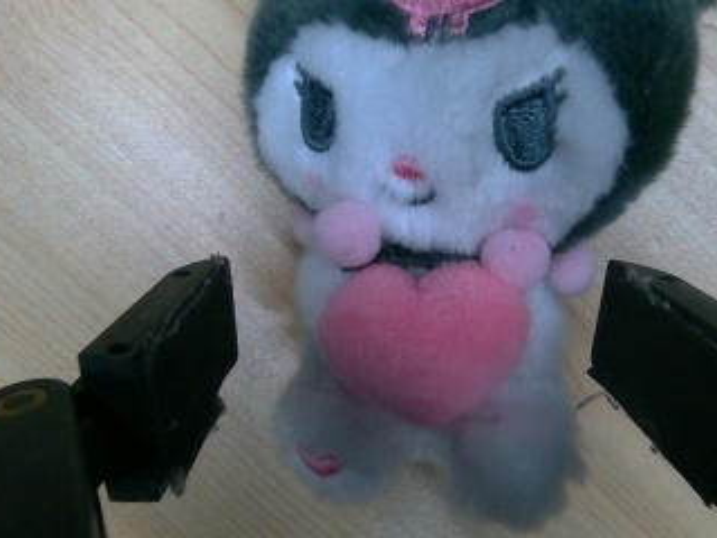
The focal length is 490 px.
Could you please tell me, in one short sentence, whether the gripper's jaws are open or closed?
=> The gripper's jaws are open.
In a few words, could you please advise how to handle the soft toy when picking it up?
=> Squeeze gently around its body.
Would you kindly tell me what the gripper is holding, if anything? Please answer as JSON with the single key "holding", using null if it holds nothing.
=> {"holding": null}
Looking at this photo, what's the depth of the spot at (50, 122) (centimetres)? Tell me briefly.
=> The depth of the spot at (50, 122) is 11.8 centimeters.
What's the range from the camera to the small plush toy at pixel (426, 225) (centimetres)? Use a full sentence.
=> In this image, the depth of the small plush toy at pixel (426, 225) is roughly 6.2 centimeters.
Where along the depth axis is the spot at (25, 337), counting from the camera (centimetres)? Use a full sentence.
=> The image puts the spot at (25, 337) at a depth of 12.9 centimeters.
